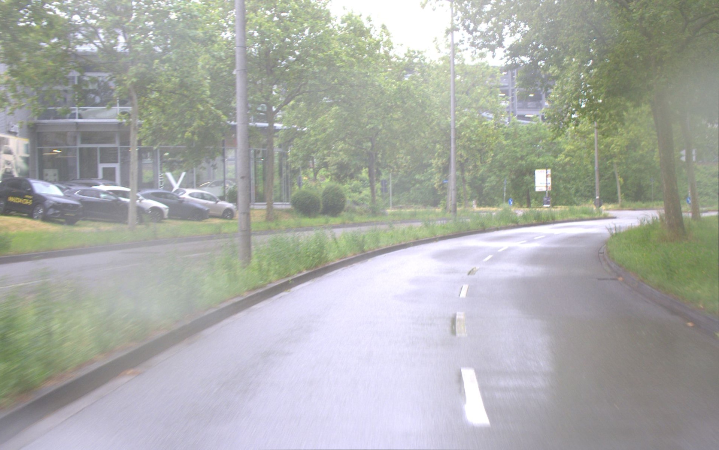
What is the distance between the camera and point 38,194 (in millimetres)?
54521

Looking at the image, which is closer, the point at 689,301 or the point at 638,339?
the point at 638,339

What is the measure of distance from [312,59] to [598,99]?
1564 cm

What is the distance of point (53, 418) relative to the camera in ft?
28.6

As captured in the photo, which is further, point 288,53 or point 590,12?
point 288,53

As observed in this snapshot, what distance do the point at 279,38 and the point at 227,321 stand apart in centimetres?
4004

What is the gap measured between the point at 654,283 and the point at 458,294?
12.8 feet

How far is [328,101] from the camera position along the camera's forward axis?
61.9 metres

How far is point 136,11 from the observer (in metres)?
46.8

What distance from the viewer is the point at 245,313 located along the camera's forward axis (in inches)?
669

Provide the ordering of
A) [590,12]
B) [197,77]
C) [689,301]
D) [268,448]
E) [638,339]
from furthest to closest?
[197,77] > [590,12] > [689,301] > [638,339] > [268,448]

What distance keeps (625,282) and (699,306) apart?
22.9 ft

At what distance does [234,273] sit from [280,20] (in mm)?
37653

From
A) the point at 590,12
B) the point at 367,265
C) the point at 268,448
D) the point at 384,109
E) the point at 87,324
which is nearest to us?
the point at 268,448

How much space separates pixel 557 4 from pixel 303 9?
1799 centimetres

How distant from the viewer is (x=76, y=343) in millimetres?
9950

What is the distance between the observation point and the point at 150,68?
41.2 metres

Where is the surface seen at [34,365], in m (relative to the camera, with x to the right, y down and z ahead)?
(-2.22, 0.98, 8.81)

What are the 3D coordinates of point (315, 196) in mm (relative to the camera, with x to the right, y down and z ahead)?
(-2492, -1405, 77032)

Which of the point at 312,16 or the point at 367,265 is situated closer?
the point at 367,265

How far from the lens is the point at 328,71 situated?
182ft

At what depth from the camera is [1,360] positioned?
8431mm

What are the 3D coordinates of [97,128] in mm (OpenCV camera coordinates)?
(-14965, -5242, 74114)
